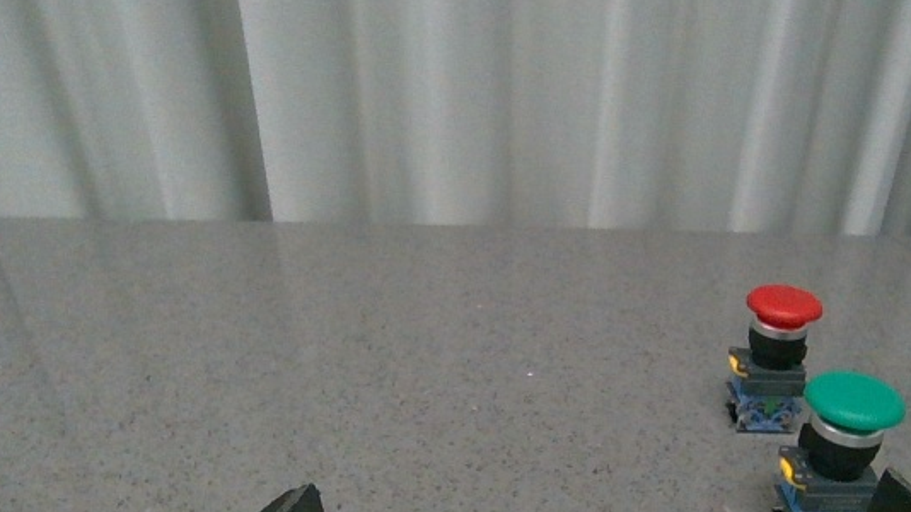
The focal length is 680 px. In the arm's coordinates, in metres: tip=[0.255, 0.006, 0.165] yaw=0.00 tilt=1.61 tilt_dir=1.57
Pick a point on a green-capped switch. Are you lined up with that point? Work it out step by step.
Green-capped switch: pixel (838, 477)
Spot straight below the gripper: below the picture
Error right in the picture ≈ 0.123 m
Error up in the picture ≈ 0.141 m
Picture right, in the arm's axes = (cos(yaw), sin(yaw)) = (cos(0.00), sin(0.00)) = (1.000, 0.000)
Picture up, in the arm's axes = (-sin(yaw), cos(yaw)) = (0.000, 1.000)
Move = error right × picture right + error up × picture up = 0.123 × (1.000, 0.000) + 0.141 × (0.000, 1.000) = (0.123, 0.141) m
New position = tip + move = (0.255, 0.006) + (0.123, 0.141) = (0.378, 0.147) m
Distance to move = √(0.123² + 0.141²) = 0.187 m
Lined up (within 0.02 m)? 0.187 ≥ 0.02, so no
